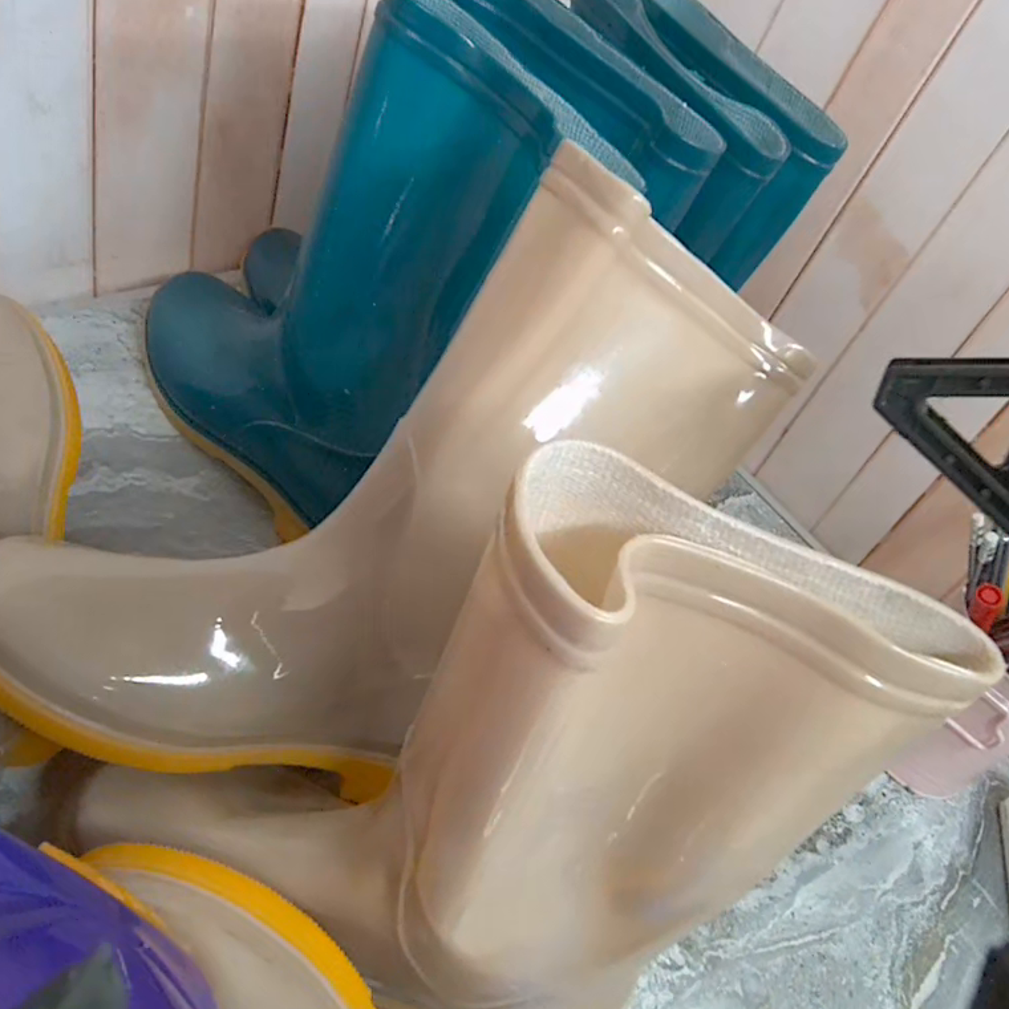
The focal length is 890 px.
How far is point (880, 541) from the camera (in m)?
0.762
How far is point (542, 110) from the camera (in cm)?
36.4
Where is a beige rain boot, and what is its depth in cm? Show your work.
Pixel: (185, 665)
Endpoints: (71, 747), (728, 289)
Span in pixels = √((728 - 71)² + (747 - 289)²) = 801 px
True span ≈ 26.6 cm
Distance = focal length × true span / span in pixels = 890 × 26.6 / 801 = 29.6 cm
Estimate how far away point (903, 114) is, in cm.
64.6
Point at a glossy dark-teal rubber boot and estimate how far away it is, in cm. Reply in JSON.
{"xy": [291, 388], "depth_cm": 47.9}
